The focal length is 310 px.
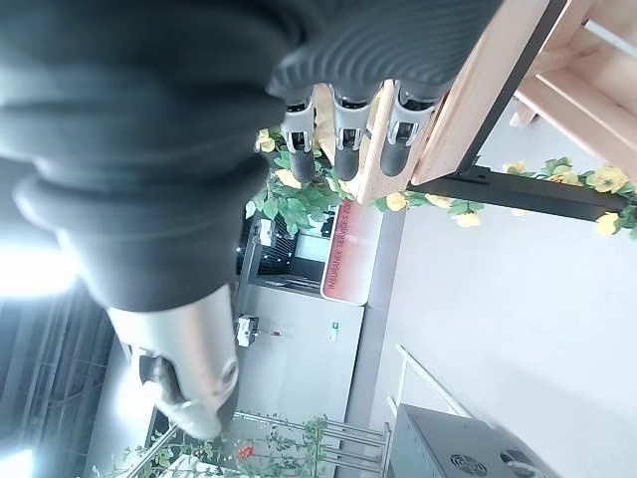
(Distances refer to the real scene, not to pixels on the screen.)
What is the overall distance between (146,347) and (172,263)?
2.9 cm

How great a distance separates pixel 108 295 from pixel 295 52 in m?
0.068

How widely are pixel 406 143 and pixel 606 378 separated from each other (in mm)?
1297

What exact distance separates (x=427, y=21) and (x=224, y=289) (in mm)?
82

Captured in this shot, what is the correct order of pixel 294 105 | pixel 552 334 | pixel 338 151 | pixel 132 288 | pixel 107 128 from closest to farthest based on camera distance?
1. pixel 107 128
2. pixel 132 288
3. pixel 294 105
4. pixel 338 151
5. pixel 552 334

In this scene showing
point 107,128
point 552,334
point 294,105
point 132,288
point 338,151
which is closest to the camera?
point 107,128

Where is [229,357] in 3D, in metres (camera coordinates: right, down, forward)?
(-0.024, 0.034, 0.103)

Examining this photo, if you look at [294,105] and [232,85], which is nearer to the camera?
[232,85]

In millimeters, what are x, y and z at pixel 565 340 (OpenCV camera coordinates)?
(971, 317, 1162)

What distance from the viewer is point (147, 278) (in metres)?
0.068

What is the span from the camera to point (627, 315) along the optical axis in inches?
37.20

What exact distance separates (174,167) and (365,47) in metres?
0.055

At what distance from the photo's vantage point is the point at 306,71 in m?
0.082

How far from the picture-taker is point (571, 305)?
45.73 inches

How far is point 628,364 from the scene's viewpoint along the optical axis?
3.007 feet

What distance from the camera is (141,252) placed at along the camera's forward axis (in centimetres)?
6.4

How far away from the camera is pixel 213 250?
2.80 inches

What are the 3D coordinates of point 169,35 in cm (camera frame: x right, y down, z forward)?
(-1.9, -3.1, 4.5)

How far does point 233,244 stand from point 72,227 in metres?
0.032

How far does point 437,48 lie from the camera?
0.078 meters

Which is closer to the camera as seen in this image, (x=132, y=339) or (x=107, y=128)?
(x=107, y=128)

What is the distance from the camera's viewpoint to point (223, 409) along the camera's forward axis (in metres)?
0.109

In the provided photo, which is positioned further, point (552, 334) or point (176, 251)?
point (552, 334)
